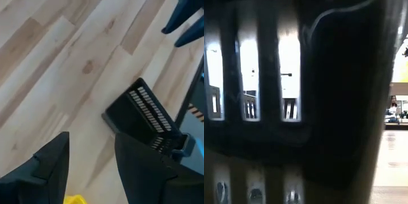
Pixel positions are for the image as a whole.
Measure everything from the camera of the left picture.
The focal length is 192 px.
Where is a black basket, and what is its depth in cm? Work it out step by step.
Position in the image: (147, 115)
Edge pixels: (120, 95), (170, 155)
Apparent size = √((170 − 120)² + (155 − 95)²) = 78 px
Real size ≈ 16.4 cm
Depth = focal length × real size / apparent size = 192 × 16.4 / 78 = 40.4 cm
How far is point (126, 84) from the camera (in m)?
0.435
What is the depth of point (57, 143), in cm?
8.7
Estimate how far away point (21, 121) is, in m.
0.345
